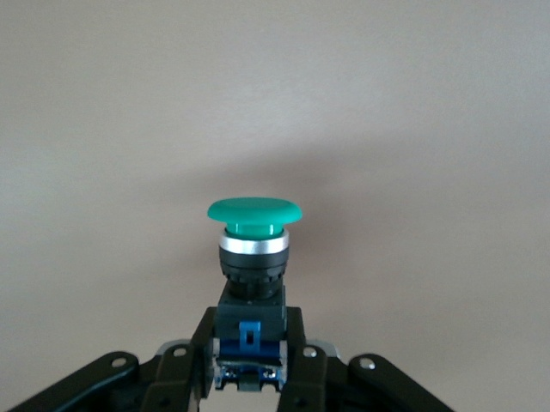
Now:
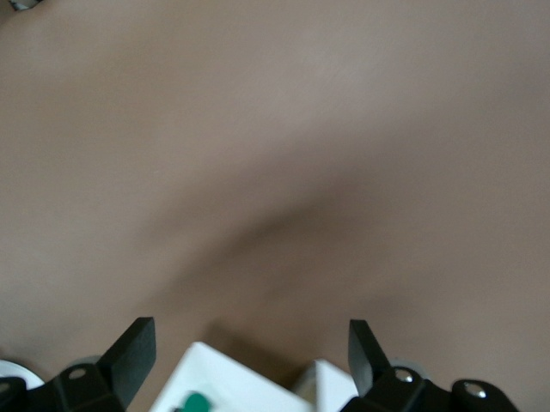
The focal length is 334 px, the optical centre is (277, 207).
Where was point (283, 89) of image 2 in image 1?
[95, 175]
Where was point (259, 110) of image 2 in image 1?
[65, 188]
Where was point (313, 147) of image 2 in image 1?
[116, 242]
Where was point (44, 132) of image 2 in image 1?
out of view
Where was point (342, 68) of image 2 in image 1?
[161, 173]
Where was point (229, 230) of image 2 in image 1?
[8, 300]
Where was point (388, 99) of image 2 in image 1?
[201, 218]
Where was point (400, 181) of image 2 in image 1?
[199, 300]
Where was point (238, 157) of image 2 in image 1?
[33, 229]
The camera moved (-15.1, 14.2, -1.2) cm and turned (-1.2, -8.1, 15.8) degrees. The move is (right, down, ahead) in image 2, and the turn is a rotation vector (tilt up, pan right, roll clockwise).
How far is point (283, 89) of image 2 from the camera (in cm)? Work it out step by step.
Same point in image 1: (95, 175)
Lens distortion: small
Corrected for the turn = (95, 175) rotated by (1.2, 8.1, -15.8) degrees = (149, 212)
Disparity in x = 149 − 283 = -134 px
Pixels from centre = 149 − 277 = -128 px
Depth = (focal length × move right − pixels from centre × move ahead) ÷ disparity = (334 × (-15.1) − (-128) × (-1.2)) ÷ (-134) = (-5043.4 − 153.6) ÷ (-134) = -5197 ÷ (-134) = 38.8 cm
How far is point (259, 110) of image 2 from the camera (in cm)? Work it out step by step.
Same point in image 1: (65, 188)
Lens distortion: small
Corrected for the turn = (65, 188) rotated by (1.2, 8.1, -15.8) degrees = (127, 231)
Disparity in x = 127 − 259 = -132 px
Pixels from centre = 127 − 277 = -150 px
Depth = (focal length × move right − pixels from centre × move ahead) ÷ disparity = (334 × (-15.1) − (-150) × (-1.2)) ÷ (-132) = (-5043.4 − 180) ÷ (-132) = -5223.4 ÷ (-132) = 39.6 cm
